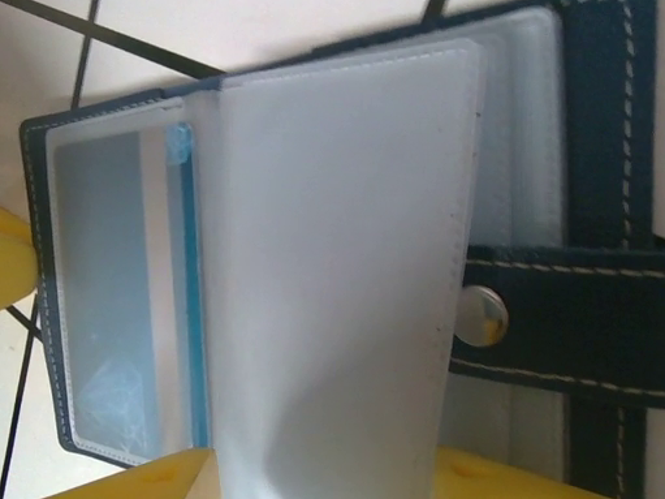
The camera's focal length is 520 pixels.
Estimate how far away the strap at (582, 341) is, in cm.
7.5
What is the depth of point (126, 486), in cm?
7.4
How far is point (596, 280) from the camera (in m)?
0.071
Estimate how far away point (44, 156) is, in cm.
14.9
